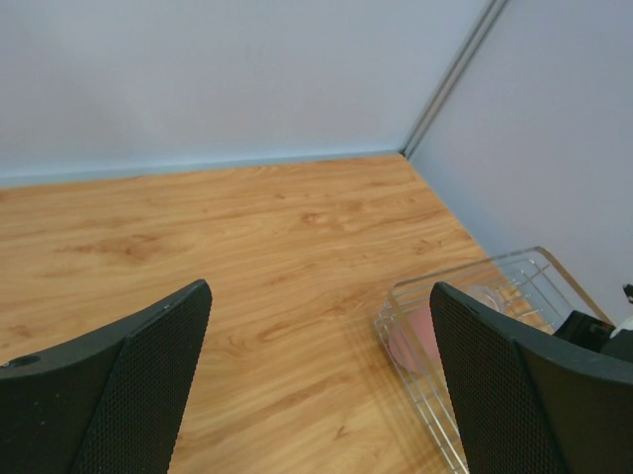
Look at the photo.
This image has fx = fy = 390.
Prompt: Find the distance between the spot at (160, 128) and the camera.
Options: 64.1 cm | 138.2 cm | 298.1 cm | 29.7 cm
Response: 64.1 cm

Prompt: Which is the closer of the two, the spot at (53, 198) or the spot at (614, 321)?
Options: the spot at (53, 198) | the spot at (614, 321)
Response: the spot at (53, 198)

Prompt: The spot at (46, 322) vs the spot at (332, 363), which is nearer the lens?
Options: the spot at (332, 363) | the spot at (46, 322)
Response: the spot at (46, 322)

